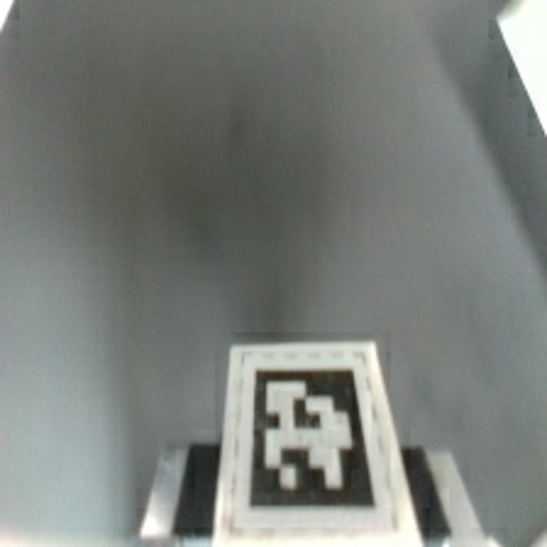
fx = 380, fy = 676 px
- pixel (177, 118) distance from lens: 16.1cm.
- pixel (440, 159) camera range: 16.3cm.
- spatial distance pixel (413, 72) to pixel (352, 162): 3.1cm.
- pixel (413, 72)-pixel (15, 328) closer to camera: Pixel (413, 72).
